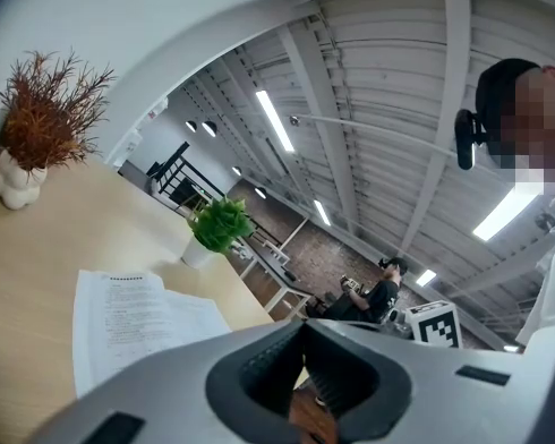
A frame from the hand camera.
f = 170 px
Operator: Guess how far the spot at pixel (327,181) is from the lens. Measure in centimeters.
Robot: 395
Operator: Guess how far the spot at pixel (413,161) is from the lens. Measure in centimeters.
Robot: 181
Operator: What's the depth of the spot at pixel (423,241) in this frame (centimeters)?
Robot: 274
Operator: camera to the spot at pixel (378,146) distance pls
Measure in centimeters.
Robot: 213
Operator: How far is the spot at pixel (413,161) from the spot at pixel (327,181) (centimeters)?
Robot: 222
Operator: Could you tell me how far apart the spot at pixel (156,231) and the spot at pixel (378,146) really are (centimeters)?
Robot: 270
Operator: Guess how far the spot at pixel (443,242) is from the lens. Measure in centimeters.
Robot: 228
